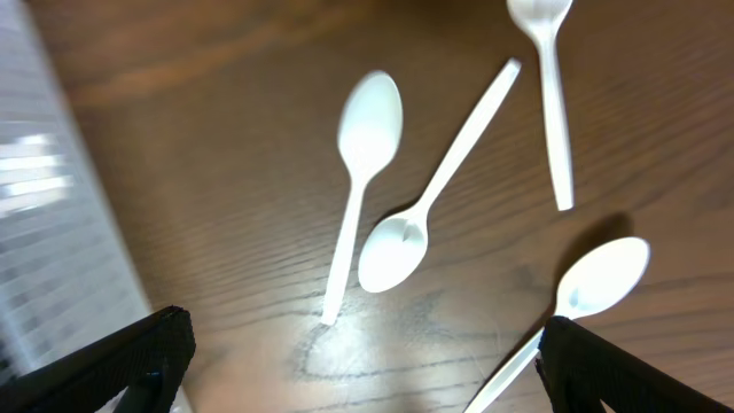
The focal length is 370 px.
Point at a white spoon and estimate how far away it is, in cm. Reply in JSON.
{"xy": [396, 246], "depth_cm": 24.4}
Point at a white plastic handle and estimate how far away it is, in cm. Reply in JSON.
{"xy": [485, 109], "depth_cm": 22.3}
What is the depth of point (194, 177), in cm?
24.8
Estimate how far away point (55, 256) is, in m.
0.207
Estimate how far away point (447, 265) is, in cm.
24.6
